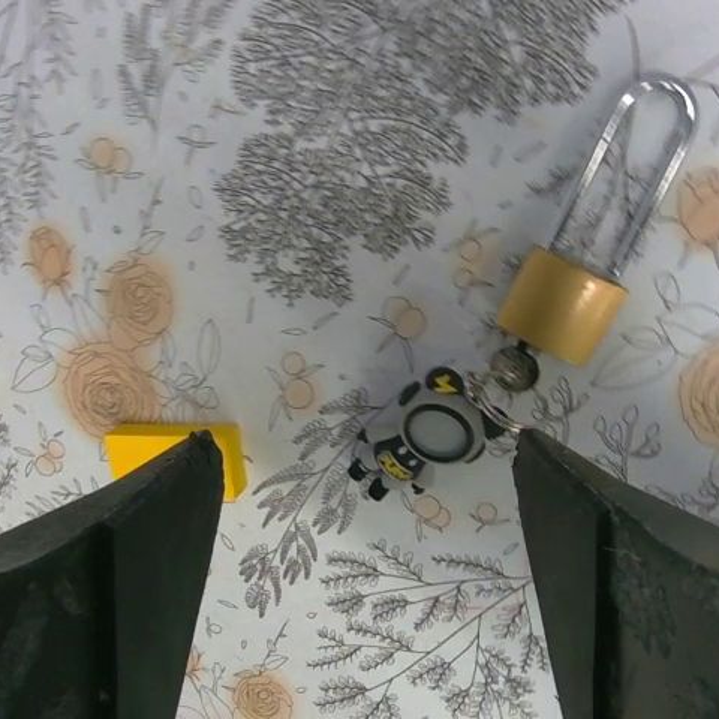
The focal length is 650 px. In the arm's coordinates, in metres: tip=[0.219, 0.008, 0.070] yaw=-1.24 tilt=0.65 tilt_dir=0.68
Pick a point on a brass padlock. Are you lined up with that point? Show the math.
Brass padlock: pixel (565, 298)
Going straight down, the gripper lands at: (413, 383)
Offset right in the image: about 0.043 m
Offset up in the image: about 0.026 m
Image right, in the arm's axes = (cos(yaw), sin(yaw)) = (cos(-1.24), sin(-1.24)) = (0.325, -0.946)
Image up, in the arm's axes = (-sin(yaw), cos(yaw)) = (0.946, 0.325)
Move = offset right * image right + offset up * image up = 0.043 * (0.325, -0.946) + 0.026 * (0.946, 0.325) = (0.039, -0.032) m
New position = tip + move = (0.219, 0.008) + (0.039, -0.032) = (0.258, -0.024) m
Distance to move = sqrt(0.039^2 + (-0.032)^2) = 0.050 m
Lined up (within 0.02 m)? 0.050 >= 0.02, so no
